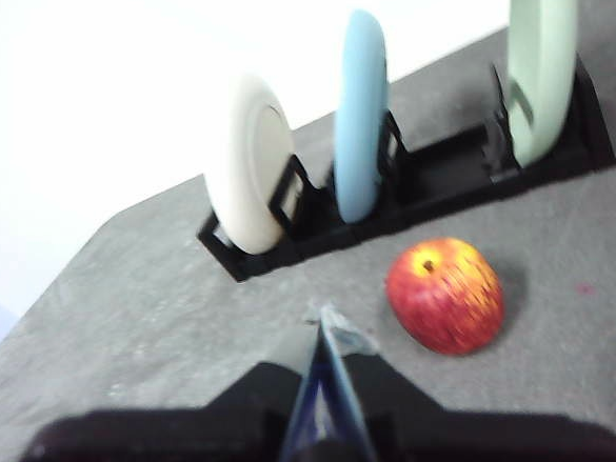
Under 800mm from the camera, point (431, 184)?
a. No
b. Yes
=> b
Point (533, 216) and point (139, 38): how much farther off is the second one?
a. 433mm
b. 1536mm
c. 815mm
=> a
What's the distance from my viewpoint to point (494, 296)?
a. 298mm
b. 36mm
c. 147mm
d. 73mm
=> a
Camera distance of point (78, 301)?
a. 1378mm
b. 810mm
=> b
